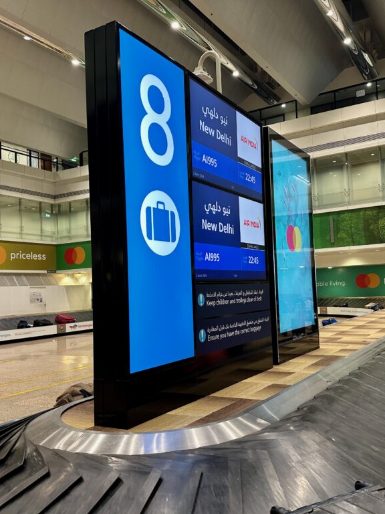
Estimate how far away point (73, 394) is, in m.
3.82
